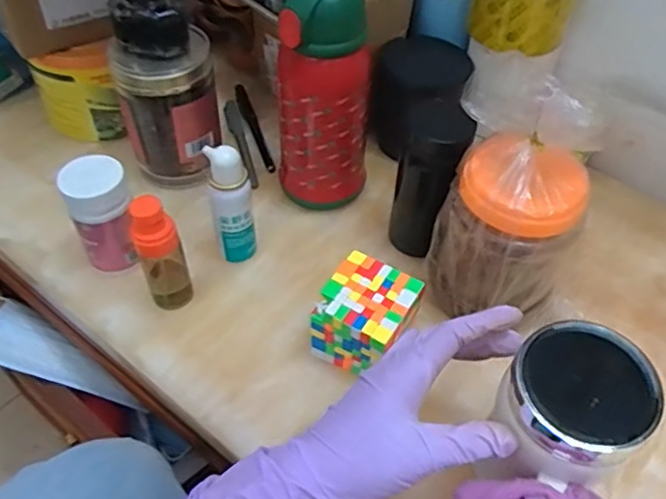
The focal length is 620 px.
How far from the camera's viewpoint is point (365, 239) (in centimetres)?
57.6

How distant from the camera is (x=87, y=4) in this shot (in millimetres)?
600

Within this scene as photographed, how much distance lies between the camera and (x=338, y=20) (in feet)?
1.553

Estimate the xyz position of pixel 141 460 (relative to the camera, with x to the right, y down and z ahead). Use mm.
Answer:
(-133, 148, 436)

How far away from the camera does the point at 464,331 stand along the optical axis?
1.183 feet

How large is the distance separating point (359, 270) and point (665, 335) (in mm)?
265

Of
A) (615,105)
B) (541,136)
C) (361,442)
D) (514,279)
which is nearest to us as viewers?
(361,442)

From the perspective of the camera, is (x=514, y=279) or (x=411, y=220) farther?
(x=411, y=220)

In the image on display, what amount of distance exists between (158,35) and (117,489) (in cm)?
36.3

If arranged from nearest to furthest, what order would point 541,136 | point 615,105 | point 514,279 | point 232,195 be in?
point 541,136 < point 514,279 < point 232,195 < point 615,105

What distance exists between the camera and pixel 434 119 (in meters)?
0.492

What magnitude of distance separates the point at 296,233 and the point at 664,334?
1.080ft

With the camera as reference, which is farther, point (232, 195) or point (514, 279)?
point (232, 195)

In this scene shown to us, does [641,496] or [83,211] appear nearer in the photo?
[641,496]

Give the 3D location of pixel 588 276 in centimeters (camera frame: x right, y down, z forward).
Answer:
(22.7, 2.4, 55.0)

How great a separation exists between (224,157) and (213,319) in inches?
5.34

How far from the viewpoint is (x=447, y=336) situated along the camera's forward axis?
35.9 centimetres

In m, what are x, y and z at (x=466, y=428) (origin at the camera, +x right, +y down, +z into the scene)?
(0.072, 0.097, 0.335)

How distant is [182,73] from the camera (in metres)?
0.531

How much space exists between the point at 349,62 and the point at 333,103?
3.5 centimetres

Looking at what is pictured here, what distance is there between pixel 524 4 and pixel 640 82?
149 millimetres

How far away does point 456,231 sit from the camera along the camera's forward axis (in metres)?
0.462

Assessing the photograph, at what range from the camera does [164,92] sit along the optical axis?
538 millimetres
